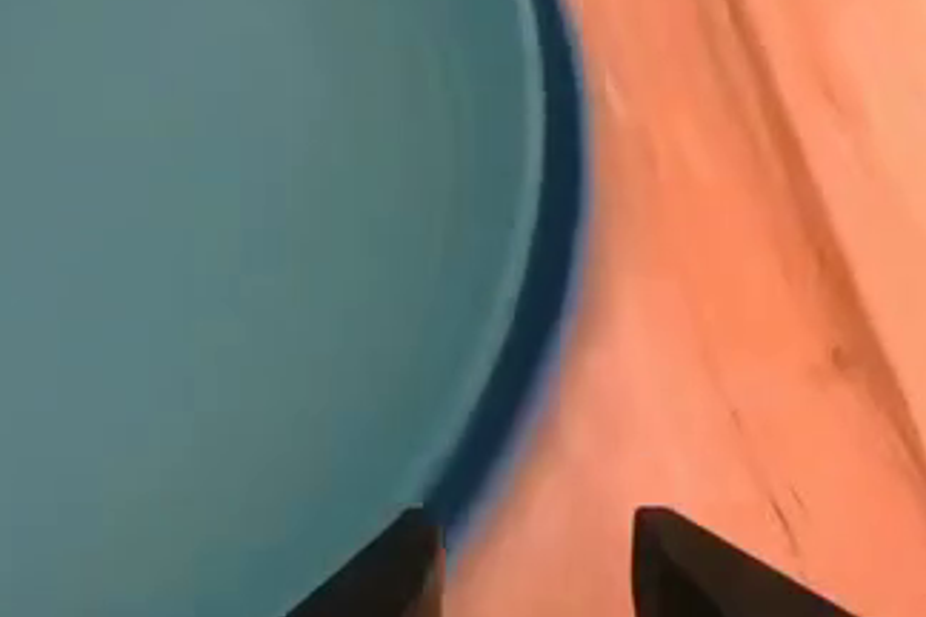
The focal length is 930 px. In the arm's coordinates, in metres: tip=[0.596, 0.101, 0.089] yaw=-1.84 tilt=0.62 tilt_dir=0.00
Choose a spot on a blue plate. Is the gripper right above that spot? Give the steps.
Blue plate: at (527, 324)
Going straight down, the gripper lands at: (590, 567)
Error right in the picture ≈ -0.012 m
Error up in the picture ≈ 0.050 m
Picture right, in the arm's axes = (cos(yaw), sin(yaw)) = (cos(-1.84), sin(-1.84)) = (-0.266, -0.964)
Picture up, in the arm's axes = (-sin(yaw), cos(yaw)) = (0.964, -0.266)
Move = error right · picture right + error up · picture up = -0.012 · (-0.266, -0.964) + 0.050 · (0.964, -0.266) = (0.051, -0.002) m
New position = tip + move = (0.596, 0.101) + (0.051, -0.002) = (0.647, 0.099) m
Distance to move = √(0.051² + (-0.002)²) = 0.051 m
Lined up (within 0.02 m)? 0.051 ≥ 0.02, so no
